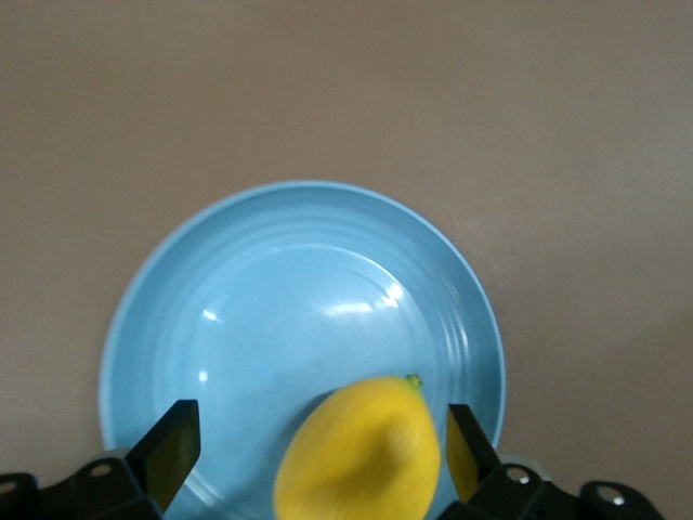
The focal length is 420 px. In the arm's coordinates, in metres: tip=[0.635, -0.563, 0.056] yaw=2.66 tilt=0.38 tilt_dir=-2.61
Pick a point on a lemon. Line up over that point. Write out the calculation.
Lemon: at (362, 460)
Going straight down, the gripper lands at: (319, 419)
Gap right in the image ≈ 0.015 m
Gap up in the image ≈ -0.014 m
Image right, in the arm's axes = (cos(yaw), sin(yaw)) = (cos(2.66), sin(2.66)) = (-0.886, 0.463)
Image up, in the arm's axes = (-sin(yaw), cos(yaw)) = (-0.463, -0.886)
Move = gap right × image right + gap up × image up = 0.015 × (-0.886, 0.463) + (-0.014) × (-0.463, -0.886) = (-0.007, 0.019) m
Goal = tip + move = (0.635, -0.563) + (-0.007, 0.019) = (0.628, -0.544) m
Distance to move = √((-0.007)² + 0.019²) = 0.02025 m
Lined up to begin with (within 0.02 m)? 0.02025 ≥ 0.02, so no
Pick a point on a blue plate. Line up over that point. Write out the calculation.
Blue plate: at (299, 289)
Going straight down, the gripper lands at: (319, 419)
Gap right in the image ≈ -0.006 m
Gap up in the image ≈ 0.063 m
Image right, in the arm's axes = (cos(yaw), sin(yaw)) = (cos(2.66), sin(2.66)) = (-0.886, 0.463)
Image up, in the arm's axes = (-sin(yaw), cos(yaw)) = (-0.463, -0.886)
Move = gap right × image right + gap up × image up = -0.006 × (-0.886, 0.463) + 0.063 × (-0.463, -0.886) = (-0.024, -0.059) m
Goal = tip + move = (0.635, -0.563) + (-0.024, -0.059) = (0.611, -0.622) m
Distance to move = √((-0.024)² + (-0.059)²) = 0.064 m
Lined up to begin with (within 0.02 m)? 0.064 ≥ 0.02, so no
